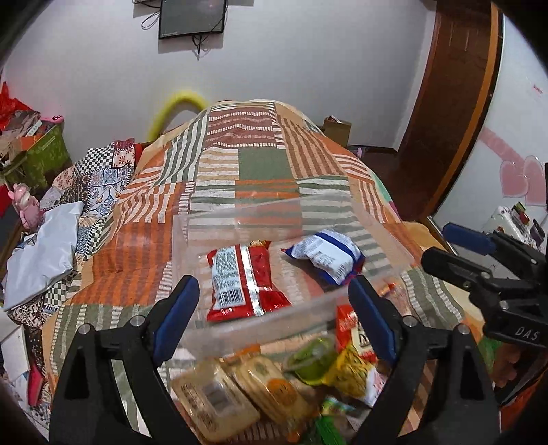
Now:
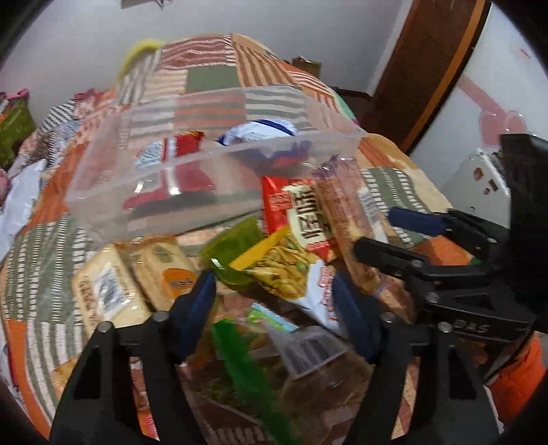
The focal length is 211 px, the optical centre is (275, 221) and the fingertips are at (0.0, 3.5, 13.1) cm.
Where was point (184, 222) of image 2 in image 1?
[267, 335]
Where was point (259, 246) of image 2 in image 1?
[337, 365]
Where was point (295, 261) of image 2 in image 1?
[359, 372]
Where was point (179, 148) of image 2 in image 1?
[253, 261]
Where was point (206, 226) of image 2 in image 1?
[284, 337]
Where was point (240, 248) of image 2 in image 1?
[323, 366]
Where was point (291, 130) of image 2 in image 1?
[352, 250]
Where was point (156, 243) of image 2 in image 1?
[254, 359]
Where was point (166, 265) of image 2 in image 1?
[266, 378]
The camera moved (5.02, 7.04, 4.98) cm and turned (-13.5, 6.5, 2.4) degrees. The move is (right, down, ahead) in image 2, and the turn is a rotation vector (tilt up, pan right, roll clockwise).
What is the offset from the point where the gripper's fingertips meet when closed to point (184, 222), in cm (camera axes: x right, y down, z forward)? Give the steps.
In image 1: (267, 335)
Lens distortion: too large to triangulate
Depth ≈ 16.6 cm
Right of the camera ≈ -7.6 cm
Down from the camera ≈ 0.1 cm
From the fingertips = (right, down, depth) - fingertips = (-7.6, 0.1, 16.6) - (0.0, 3.5, 13.1) = (-7.6, -3.4, 3.5) cm
Would closing now pinch that exact spot? no
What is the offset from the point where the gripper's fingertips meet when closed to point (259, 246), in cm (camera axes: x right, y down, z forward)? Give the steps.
In image 1: (337, 365)
Lens distortion: too large to triangulate
Depth ≈ 12.6 cm
Right of the camera = (x - centre x) * depth / focal length = (259 - 275) * 12.6 / 211 = -1.0 cm
Down from the camera = (y - centre y) * depth / focal length = (246 - 221) * 12.6 / 211 = 1.5 cm
From the fingertips = (right, down, depth) - fingertips = (-1.0, 1.5, 12.6) - (0.0, 3.5, 13.1) = (-1.0, -2.0, -0.5) cm
Would closing now pinch that exact spot? no
